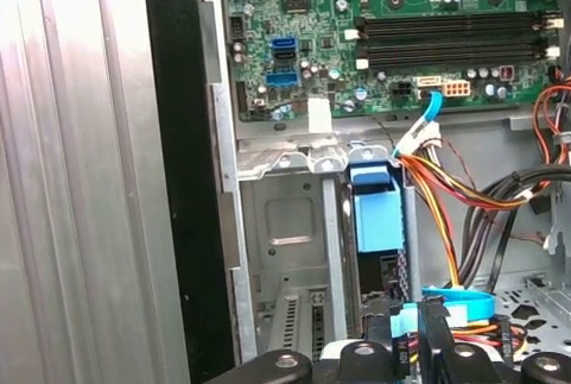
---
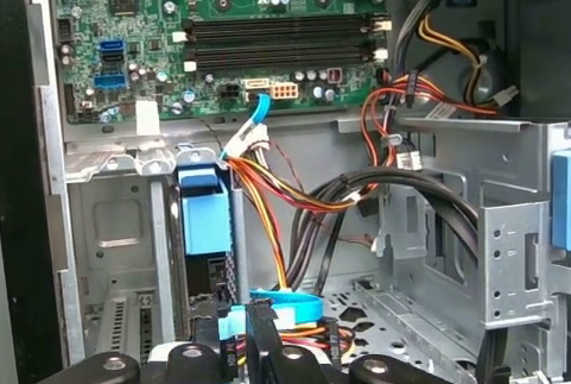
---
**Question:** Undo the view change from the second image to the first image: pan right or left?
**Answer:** Right

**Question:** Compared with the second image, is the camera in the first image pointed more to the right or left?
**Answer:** Left

